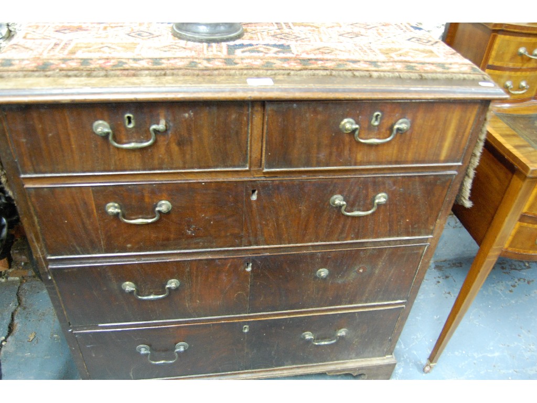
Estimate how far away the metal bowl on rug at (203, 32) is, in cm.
99.1
